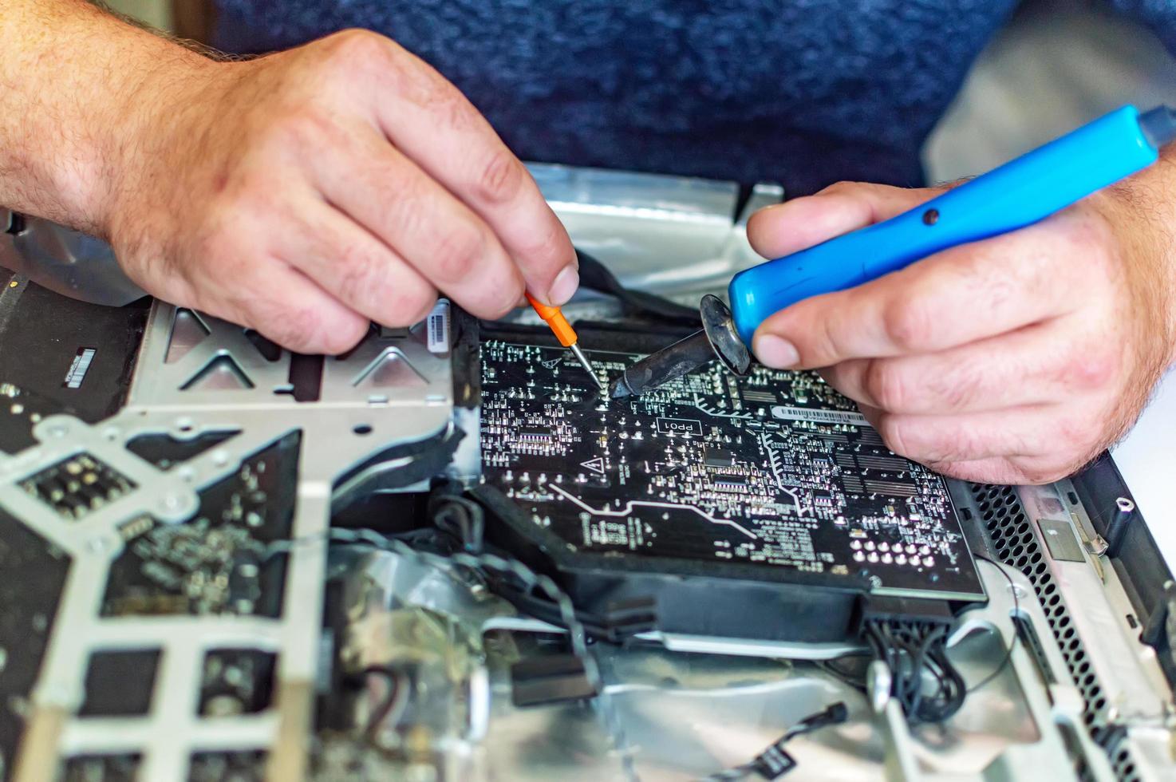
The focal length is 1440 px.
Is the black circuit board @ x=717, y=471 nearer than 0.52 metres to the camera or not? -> Yes.
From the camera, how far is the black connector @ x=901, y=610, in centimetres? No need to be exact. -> 37 centimetres.
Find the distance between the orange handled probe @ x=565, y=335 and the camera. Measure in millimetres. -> 426 millimetres.
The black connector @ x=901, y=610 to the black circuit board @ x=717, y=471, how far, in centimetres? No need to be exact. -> 6 centimetres.
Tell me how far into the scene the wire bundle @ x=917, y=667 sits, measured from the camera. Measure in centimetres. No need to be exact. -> 36 centimetres.
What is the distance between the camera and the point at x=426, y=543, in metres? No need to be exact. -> 0.39 metres.
